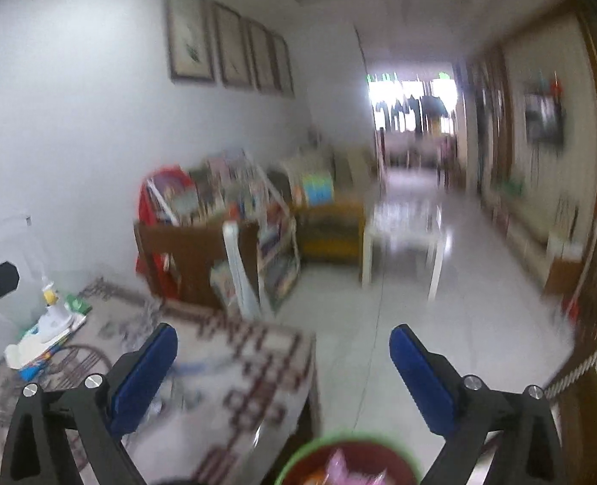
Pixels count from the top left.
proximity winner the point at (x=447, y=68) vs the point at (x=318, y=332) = point at (x=318, y=332)
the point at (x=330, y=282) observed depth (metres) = 1.96
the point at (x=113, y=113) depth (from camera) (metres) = 0.84
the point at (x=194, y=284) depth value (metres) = 0.66
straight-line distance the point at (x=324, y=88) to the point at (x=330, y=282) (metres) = 2.50
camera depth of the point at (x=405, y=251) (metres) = 2.29
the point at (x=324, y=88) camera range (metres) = 2.97
